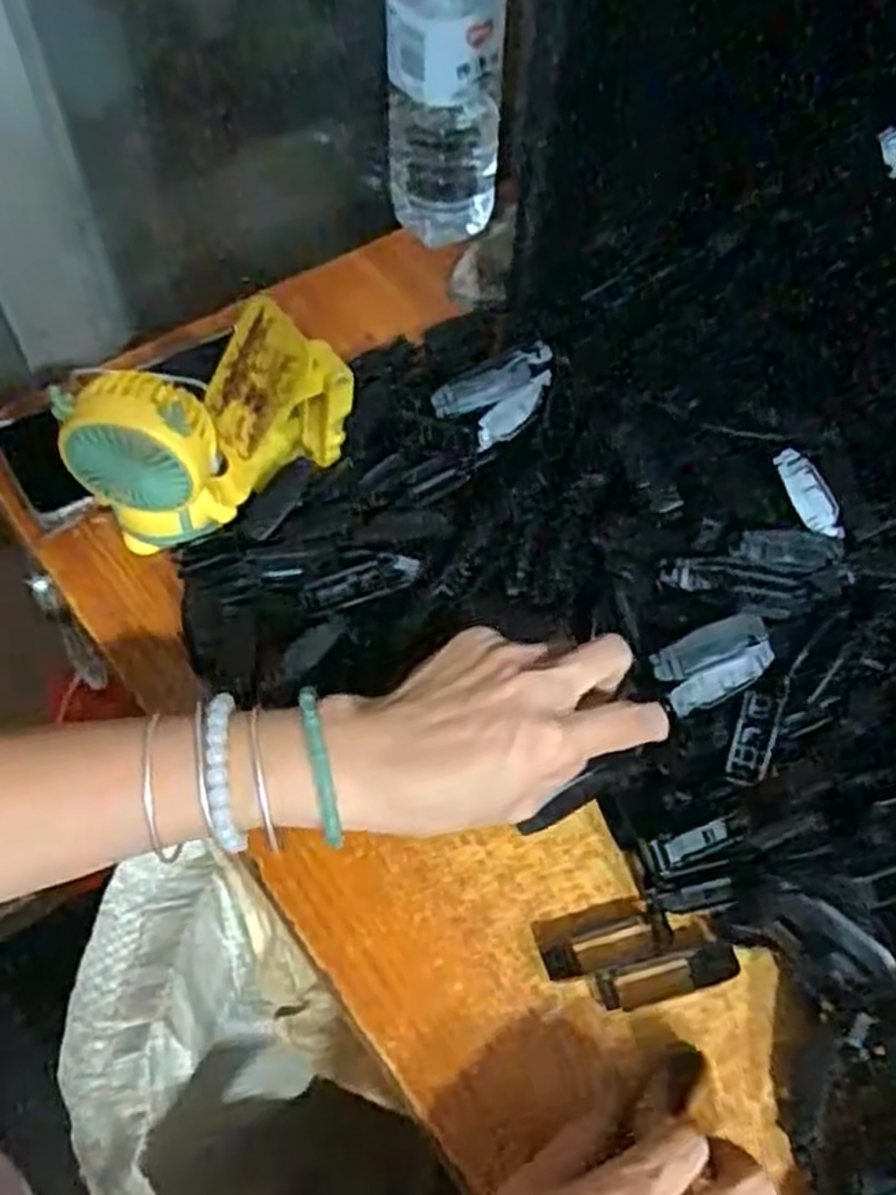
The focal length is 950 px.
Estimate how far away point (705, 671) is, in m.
0.40
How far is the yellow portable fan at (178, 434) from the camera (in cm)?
47.5
